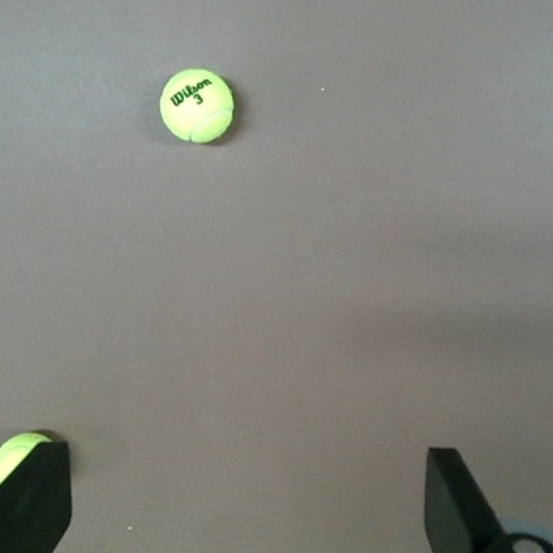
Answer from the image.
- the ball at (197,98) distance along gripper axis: 0.40 m
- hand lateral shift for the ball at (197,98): left: 0.07 m
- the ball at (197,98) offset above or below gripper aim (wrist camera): up: 0.17 m
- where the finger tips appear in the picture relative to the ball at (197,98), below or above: below
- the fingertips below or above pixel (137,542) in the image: above
